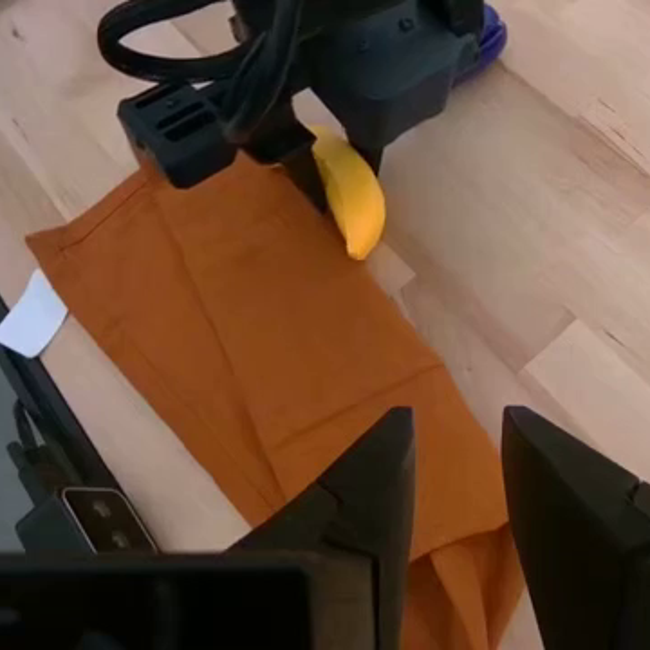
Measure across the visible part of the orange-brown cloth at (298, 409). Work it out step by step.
True span ~ 13.1 cm
Opposite edges: (216, 480), (404, 320)
Span in pixels = sqrt((404 - 216)**2 + (480 - 320)**2) = 247 px
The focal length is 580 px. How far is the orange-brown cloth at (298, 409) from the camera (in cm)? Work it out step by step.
Distance = focal length * true span / span in pixels = 580 * 13.1 / 247 = 30.8 cm
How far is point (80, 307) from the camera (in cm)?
34.8
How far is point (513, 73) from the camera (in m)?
0.374
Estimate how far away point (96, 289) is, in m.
0.351
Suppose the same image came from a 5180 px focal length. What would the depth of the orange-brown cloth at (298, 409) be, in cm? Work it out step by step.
Distance = focal length * true span / span in pixels = 5180 * 13.1 / 247 = 274.7 cm
